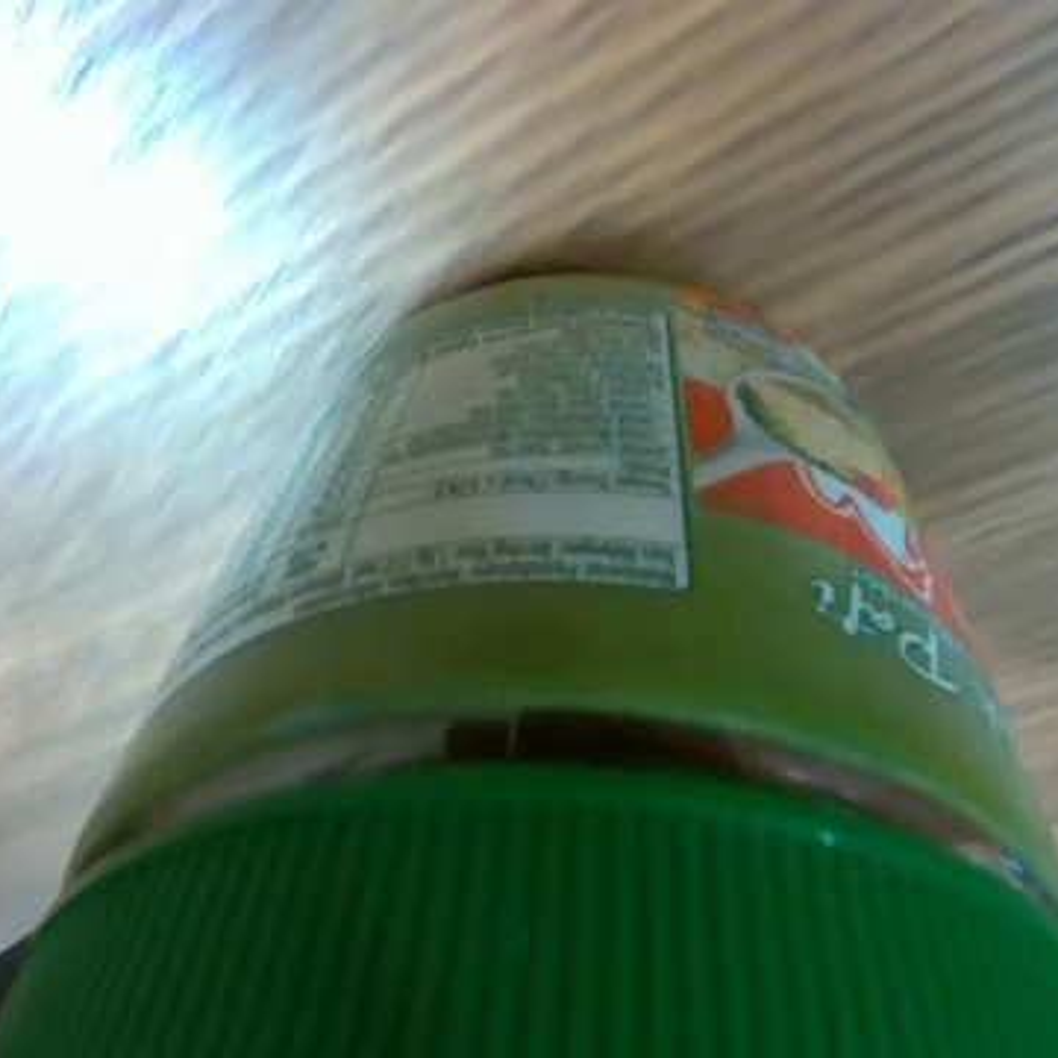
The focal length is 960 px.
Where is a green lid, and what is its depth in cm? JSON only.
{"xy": [462, 912], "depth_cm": 4.8}
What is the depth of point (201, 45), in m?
0.084
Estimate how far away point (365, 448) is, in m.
0.083
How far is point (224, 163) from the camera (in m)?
0.090
